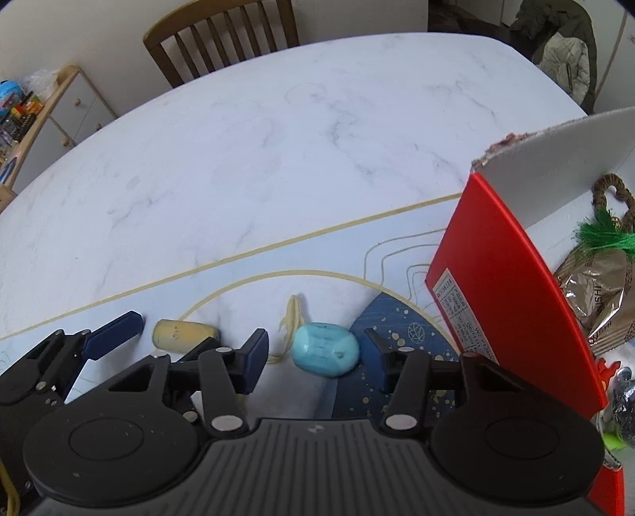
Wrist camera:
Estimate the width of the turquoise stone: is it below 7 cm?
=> Yep
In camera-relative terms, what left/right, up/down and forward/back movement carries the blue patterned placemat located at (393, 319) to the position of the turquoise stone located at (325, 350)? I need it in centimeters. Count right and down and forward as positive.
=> (-4.1, 1.0, -2.5)
